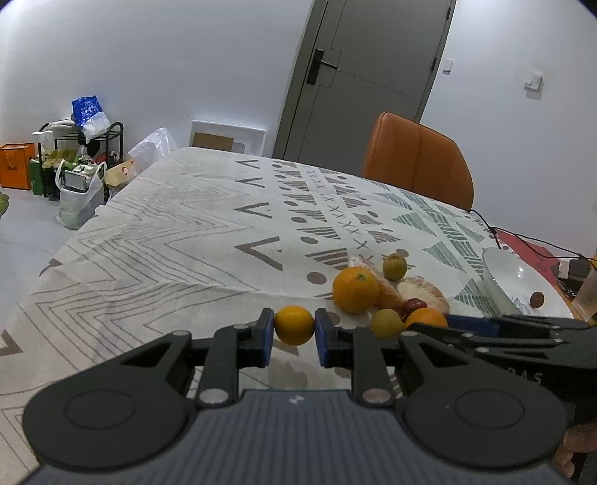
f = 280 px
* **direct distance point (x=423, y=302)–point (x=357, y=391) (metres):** 0.189
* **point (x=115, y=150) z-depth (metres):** 1.448
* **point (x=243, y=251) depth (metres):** 0.248
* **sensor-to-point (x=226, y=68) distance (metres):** 1.329
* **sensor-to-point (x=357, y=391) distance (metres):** 0.062
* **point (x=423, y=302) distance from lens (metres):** 0.224
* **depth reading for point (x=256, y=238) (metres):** 0.269
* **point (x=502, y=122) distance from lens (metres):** 0.950
